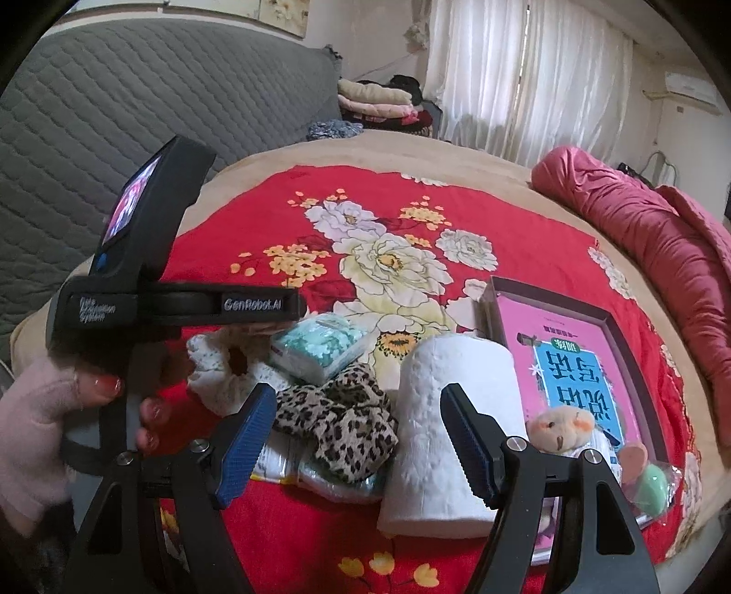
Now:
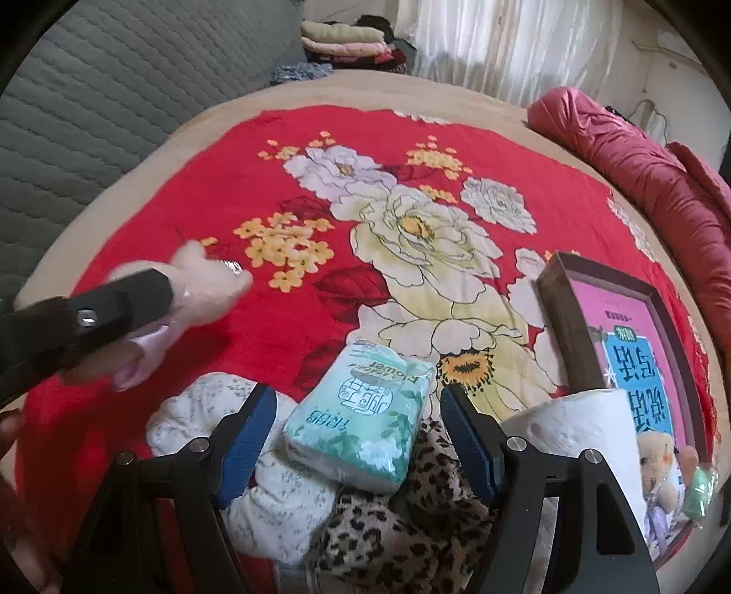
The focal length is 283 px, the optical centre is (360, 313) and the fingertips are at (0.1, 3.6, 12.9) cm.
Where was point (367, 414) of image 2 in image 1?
[316, 334]
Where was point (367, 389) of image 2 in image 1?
[321, 327]
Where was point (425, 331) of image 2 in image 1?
[374, 318]
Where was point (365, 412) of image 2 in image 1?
[315, 334]
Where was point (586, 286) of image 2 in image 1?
[523, 305]
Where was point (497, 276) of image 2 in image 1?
[442, 294]
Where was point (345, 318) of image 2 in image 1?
[324, 307]
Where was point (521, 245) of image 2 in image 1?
[474, 277]
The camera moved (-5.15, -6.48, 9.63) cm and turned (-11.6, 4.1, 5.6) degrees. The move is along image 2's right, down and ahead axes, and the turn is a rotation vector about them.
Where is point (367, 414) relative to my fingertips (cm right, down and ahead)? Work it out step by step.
Same point in image 1: (316, 334)
Lens distortion: small
Corrected for the turn = (316, 334) rotated by (11.6, -4.1, -5.6) degrees = (294, 282)
Parallax in y = 282 - 414 = -132 px
Pixels from centre = 282 - 313 = -31 px
Depth = (focal length × move down - pixels from centre × move ahead) / parallax = (283 × (-6.48) - (-31) × 9.63) / (-132) = (-1833.84 - (-298.53)) / (-132) = -1535.31 / (-132) = 11.6 cm
Right of the camera ≈ 0.3 cm
Down from the camera ≈ 4.3 cm
From the fingertips = (right, down, depth) - fingertips = (0.3, 4.3, 11.6) - (0.1, 3.6, 12.9) = (0.2, 0.7, -1.3) cm
If I closed now, would that point be between the fingertips? yes
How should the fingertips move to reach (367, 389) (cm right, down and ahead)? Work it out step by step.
Same point in image 1: (321, 327)
Lens distortion: small
Corrected for the turn = (321, 327) rotated by (11.6, -4.1, -5.6) degrees = (298, 274)
Parallax in y = 274 - 389 = -115 px
Pixels from centre = 274 - 313 = -39 px
Depth = (focal length × move down - pixels from centre × move ahead) / parallax = (283 × (-6.48) - (-39) × 9.63) / (-115) = (-1833.84 - (-375.57)) / (-115) = -1458.27 / (-115) = 12.7 cm
Right of the camera = (x - centre x) × depth / focal length = (367 - 360) × 12.7 / 283 = 0.3 cm
Down from the camera = (y - centre y) × depth / focal length = (389 - 313) × 12.7 / 283 = 3.4 cm
From the fingertips = (right, down, depth) - fingertips = (0.3, 3.4, 12.7) - (0.1, 3.6, 12.9) = (0.2, -0.2, -0.2) cm
If I closed now, would that point be between the fingertips? yes
